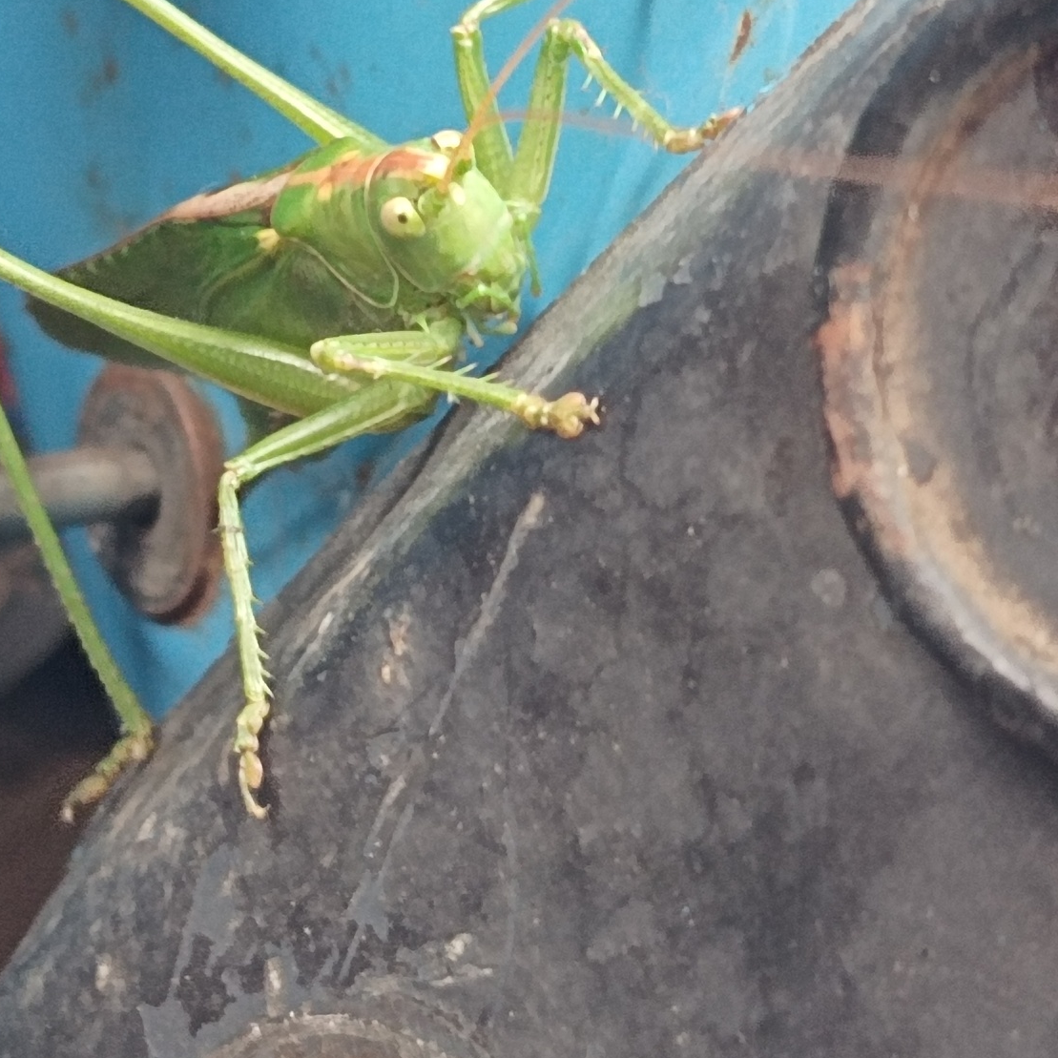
Estimate the distance from the camera to the rusty metal disc at column 184, row 490.
=> 19 centimetres
